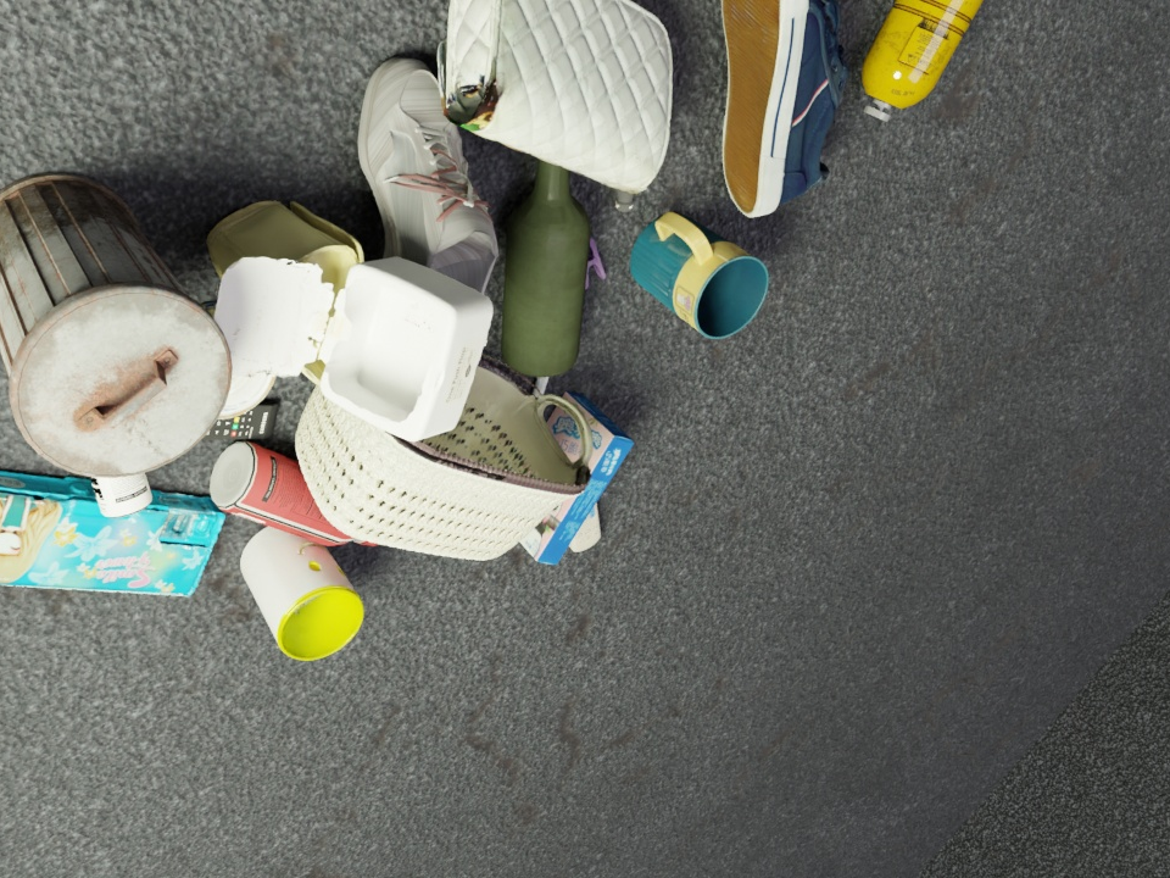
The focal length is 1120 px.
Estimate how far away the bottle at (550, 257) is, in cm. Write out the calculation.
Opposite edges: (553, 165), (541, 377)
Actual size ≈ 18.4 cm
Size in pixels = √((553 - 541)² + (377 - 165)²) = 212 px
Distance = focal length · actual size / size in pixels = 1120 · 18.4 / 212 = 97.2 cm
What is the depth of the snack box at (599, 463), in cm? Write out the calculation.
Opposite edges: (580, 394), (551, 565)
Actual size ≈ 17.4 cm
Size in pixels = √((580 - 551)² + (565 - 394)²) = 173 px
Distance = focal length · actual size / size in pixels = 1120 · 17.4 / 173 = 112.6 cm
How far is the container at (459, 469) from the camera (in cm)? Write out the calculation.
Opposite edges: (298, 465), (580, 465)
Actual size ≈ 24.3 cm
Size in pixels = 580 - 298 = 282 px
Distance = focal length · actual size / size in pixels = 1120 · 24.3 / 282 = 96.5 cm
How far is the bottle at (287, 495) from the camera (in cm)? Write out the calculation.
Opposite edges: (209, 491), (352, 540)
Actual size ≈ 13.5 cm
Size in pixels = √((352 - 209)² + (540 - 491)²) = 151 px
Distance = focal length · actual size / size in pixels = 1120 · 13.5 / 151 = 100.1 cm
